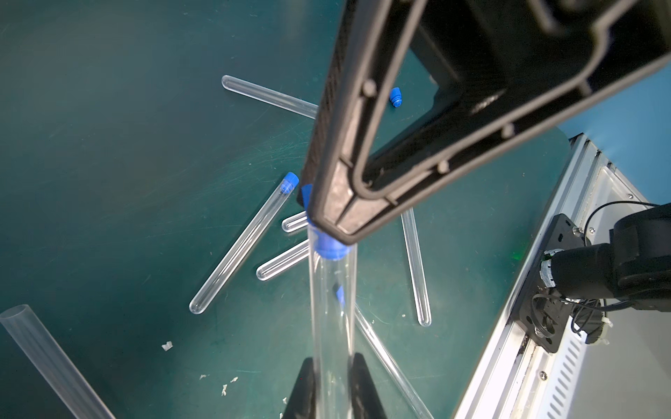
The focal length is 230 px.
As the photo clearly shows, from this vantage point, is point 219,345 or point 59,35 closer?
point 219,345

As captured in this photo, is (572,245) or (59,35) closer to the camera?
(59,35)

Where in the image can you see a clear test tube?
[332, 308]

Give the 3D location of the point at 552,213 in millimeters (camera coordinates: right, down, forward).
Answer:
(342, -11, 364)

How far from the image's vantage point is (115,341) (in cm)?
18.8

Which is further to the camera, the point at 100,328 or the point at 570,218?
the point at 570,218

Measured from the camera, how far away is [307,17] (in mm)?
324

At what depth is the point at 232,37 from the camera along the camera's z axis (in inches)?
11.21

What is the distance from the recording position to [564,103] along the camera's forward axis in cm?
4.6

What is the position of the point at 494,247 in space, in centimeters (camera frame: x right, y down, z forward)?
(22.1, 3.4, 32.0)

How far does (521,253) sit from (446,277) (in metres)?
0.137

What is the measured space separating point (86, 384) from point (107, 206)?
13.3 centimetres

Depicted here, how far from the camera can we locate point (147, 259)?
20.7 cm

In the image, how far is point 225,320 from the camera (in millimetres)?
212

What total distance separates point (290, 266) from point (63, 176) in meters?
0.212

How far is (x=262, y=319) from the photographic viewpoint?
0.724 ft

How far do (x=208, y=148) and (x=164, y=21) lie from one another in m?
0.155

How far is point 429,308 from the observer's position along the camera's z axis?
0.887 feet
